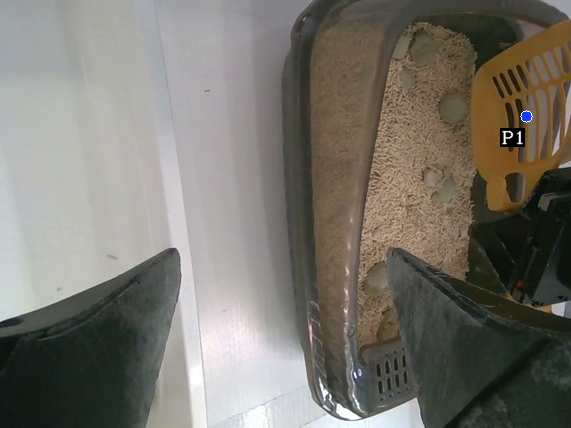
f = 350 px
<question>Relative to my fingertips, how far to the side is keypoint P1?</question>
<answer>0.191 m to the right</answer>
